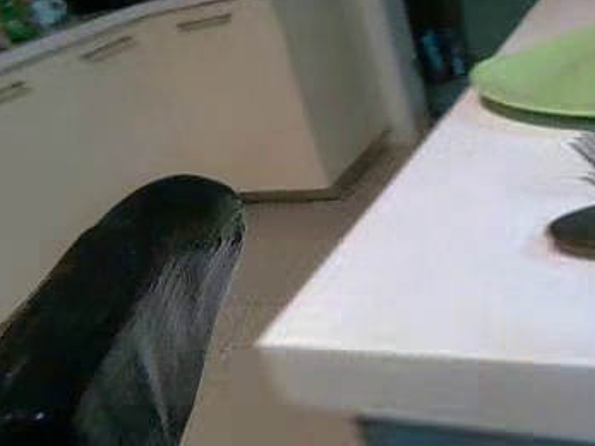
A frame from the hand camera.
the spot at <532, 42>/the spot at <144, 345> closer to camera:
the spot at <144, 345>
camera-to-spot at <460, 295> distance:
11.0 inches
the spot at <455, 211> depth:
13.4 inches
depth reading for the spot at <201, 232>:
3.4 inches
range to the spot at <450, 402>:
10.3 inches
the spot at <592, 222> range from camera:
11.1 inches
